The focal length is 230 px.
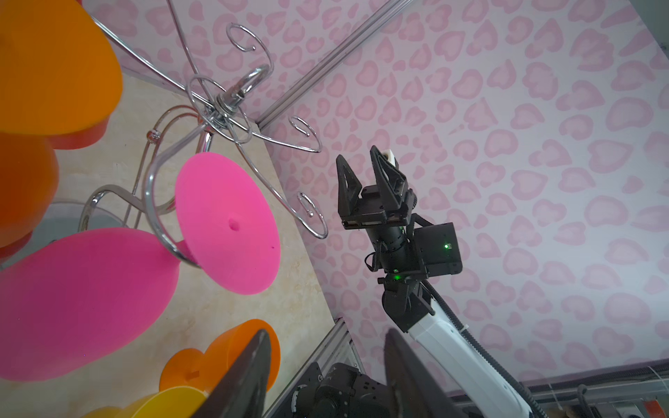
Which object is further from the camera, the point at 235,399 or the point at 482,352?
the point at 482,352

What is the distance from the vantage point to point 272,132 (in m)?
0.900

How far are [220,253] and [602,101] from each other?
0.826 metres

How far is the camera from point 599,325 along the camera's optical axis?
0.537 metres

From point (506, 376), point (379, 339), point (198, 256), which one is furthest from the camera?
point (379, 339)

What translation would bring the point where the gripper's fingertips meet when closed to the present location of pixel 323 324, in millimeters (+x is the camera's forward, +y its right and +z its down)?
(605, -6, 270)

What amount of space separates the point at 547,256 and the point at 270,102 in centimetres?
91.3

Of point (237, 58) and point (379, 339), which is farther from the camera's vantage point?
point (379, 339)

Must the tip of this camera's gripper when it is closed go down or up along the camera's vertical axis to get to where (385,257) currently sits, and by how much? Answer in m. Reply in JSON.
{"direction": "down", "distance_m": 0.023}

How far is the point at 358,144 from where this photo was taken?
765 millimetres

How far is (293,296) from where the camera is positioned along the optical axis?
2.105ft

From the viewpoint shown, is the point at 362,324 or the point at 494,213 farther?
the point at 362,324

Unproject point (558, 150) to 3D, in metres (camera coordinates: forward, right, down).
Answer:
(0.561, 0.560, -0.132)

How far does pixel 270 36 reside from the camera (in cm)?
61.0

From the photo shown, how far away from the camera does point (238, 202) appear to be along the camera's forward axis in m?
0.139

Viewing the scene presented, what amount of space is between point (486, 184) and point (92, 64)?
0.745 m

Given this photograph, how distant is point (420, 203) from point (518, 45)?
1.406 feet

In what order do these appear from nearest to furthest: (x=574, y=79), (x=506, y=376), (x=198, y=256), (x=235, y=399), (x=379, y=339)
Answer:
1. (x=235, y=399)
2. (x=198, y=256)
3. (x=506, y=376)
4. (x=574, y=79)
5. (x=379, y=339)

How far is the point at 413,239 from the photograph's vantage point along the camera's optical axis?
1.234 ft

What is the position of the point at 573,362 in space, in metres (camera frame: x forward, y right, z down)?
(0.557, 0.593, 0.342)

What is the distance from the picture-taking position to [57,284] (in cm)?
12.4

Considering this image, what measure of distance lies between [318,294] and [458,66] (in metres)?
0.732

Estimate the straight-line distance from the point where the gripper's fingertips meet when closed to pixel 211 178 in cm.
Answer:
9.3

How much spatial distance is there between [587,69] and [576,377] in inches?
26.19

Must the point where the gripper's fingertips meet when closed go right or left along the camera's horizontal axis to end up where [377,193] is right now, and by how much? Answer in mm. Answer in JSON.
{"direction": "right", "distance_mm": 79}

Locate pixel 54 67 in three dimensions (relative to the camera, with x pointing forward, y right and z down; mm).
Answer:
(93, -108, -53)

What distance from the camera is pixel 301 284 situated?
2.262 ft
